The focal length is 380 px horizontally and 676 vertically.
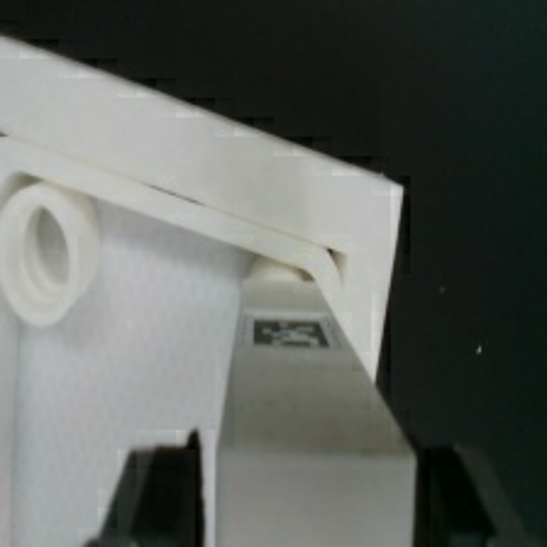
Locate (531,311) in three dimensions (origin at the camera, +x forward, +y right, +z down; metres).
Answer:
(0.205, 0.135, 0.013)

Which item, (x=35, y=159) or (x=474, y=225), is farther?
(x=474, y=225)

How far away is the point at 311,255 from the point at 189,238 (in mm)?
62

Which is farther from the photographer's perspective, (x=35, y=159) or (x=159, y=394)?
(x=159, y=394)

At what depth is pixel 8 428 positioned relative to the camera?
19.3cm

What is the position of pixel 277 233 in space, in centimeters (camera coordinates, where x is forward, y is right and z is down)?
(16.4, 0.0, -0.9)

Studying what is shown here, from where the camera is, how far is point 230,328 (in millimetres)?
195

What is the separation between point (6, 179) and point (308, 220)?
0.400 ft

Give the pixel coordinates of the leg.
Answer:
(306, 404)

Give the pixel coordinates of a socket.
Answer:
(45, 245)

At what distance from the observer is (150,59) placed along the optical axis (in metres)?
0.178

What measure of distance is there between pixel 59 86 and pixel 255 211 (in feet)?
0.266

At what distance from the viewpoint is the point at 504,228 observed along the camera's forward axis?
19.9 cm

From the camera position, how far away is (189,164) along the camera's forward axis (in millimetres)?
158

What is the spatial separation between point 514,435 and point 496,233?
0.067m

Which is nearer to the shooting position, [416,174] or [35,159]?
[35,159]

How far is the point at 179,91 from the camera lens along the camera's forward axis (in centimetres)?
18.0

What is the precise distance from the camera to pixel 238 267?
19.1 cm

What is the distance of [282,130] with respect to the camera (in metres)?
0.186
